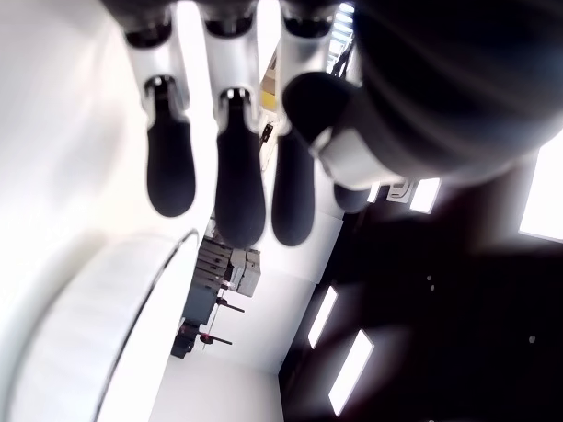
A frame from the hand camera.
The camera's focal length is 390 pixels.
The distance between the lens and the point at column 528, row 205 is 6.8 ft.
The distance between the lens and the point at column 301, row 318 is 14.8 ft.
Seen from the camera, of the point at column 96, row 175 and the point at column 404, row 328 the further one is the point at column 404, row 328.
Going straight from the point at column 49, row 128 to the point at column 301, row 318 covers 15.2 ft.
The vector from the point at column 96, row 175 to the point at column 520, row 174 has a length of 9.6 ft.
